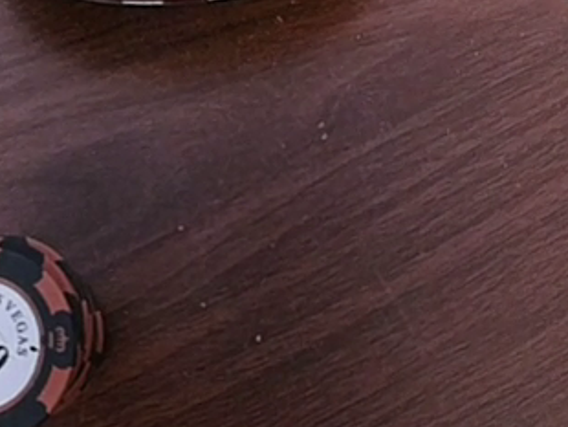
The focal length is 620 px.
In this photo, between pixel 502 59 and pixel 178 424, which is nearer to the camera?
pixel 178 424

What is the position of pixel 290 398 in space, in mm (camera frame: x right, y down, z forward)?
(2, 45, 147)

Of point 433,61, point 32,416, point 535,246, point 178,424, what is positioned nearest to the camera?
point 32,416

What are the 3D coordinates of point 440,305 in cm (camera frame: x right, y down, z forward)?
(4.1, 2.4, 15.8)

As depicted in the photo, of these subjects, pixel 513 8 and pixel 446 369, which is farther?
pixel 513 8

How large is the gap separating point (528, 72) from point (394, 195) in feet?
0.220

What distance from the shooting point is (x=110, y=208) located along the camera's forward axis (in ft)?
0.536

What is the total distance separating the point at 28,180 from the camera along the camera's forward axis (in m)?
0.166

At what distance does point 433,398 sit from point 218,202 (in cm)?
7.6

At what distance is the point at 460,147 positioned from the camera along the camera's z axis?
176mm

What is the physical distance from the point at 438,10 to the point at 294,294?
10.8 cm

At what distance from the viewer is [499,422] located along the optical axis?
14.7 centimetres

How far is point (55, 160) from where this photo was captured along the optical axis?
0.552ft

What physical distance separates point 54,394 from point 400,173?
0.358 feet

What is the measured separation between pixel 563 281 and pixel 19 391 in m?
0.141

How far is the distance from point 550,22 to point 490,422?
0.136m

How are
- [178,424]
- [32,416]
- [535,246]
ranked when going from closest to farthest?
[32,416], [178,424], [535,246]

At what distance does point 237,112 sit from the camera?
176 mm

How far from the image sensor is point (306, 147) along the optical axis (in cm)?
17.3

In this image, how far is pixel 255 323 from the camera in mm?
154

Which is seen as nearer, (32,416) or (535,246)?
(32,416)

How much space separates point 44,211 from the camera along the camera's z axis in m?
0.162

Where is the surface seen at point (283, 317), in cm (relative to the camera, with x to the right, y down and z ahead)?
(0.0, 2.6, 15.5)
